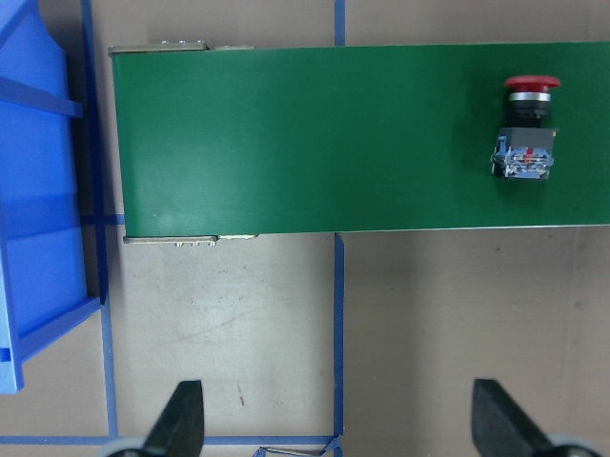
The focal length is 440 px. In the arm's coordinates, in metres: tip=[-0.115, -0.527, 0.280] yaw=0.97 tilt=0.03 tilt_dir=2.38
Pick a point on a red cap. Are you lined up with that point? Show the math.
Red cap: pixel (530, 83)
Going straight down, the gripper lands at: (320, 264)
Offset right in the picture ≈ 0.164 m
Offset up in the picture ≈ 0.155 m
Picture right, in the arm's axes = (cos(yaw), sin(yaw)) = (cos(0.97), sin(0.97)) = (0.565, 0.825)
Picture up, in the arm's axes = (-sin(yaw), cos(yaw)) = (-0.825, 0.565)
Move = offset right * picture right + offset up * picture up = 0.164 * (0.565, 0.825) + 0.155 * (-0.825, 0.565) = (-0.035, 0.223) m
Goal = tip + move = (-0.115, -0.527) + (-0.035, 0.223) = (-0.150, -0.304) m
Distance to move = sqrt((-0.035)^2 + 0.223^2) = 0.226 m
Lined up (within 0.02 m)? 0.226 >= 0.02, so no
